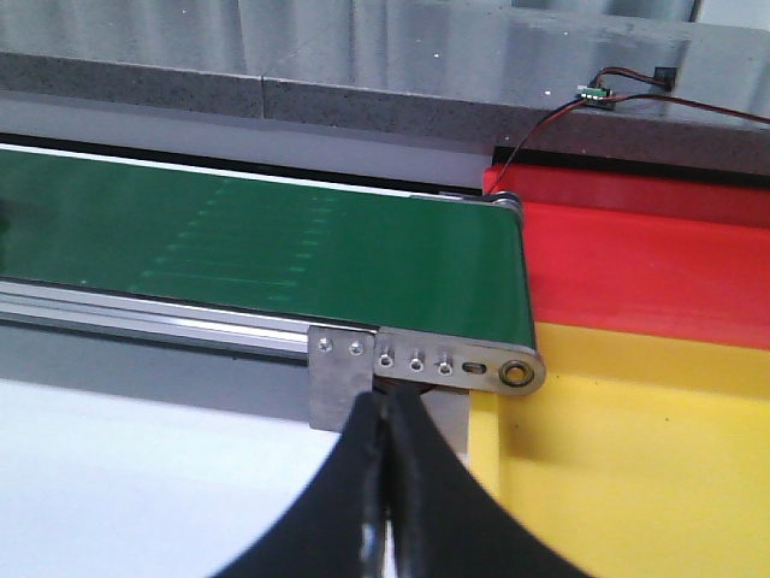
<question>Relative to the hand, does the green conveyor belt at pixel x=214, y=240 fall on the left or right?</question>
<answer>left</answer>
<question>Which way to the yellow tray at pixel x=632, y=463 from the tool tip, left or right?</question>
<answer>right</answer>
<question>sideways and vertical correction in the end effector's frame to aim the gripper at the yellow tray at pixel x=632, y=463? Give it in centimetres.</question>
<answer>right by 12.6 and down by 13.0</answer>
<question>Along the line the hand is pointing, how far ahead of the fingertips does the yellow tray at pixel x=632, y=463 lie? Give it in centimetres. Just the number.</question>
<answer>16.0</answer>
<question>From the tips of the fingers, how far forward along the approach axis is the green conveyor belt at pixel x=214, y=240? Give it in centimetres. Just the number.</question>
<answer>23.4</answer>
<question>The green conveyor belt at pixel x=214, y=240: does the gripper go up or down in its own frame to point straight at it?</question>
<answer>down</answer>
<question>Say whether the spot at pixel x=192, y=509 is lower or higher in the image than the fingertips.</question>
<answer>lower</answer>
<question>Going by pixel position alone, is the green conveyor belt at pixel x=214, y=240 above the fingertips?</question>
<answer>yes</answer>
